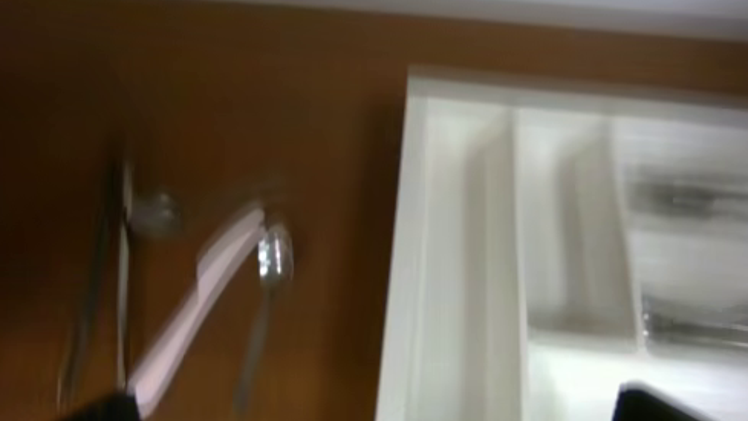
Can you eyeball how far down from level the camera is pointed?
about 58°
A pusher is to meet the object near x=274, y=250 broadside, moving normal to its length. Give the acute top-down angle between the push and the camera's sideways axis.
about 2°
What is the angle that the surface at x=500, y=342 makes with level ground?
about 74°
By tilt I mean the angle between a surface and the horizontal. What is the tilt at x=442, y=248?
about 1°
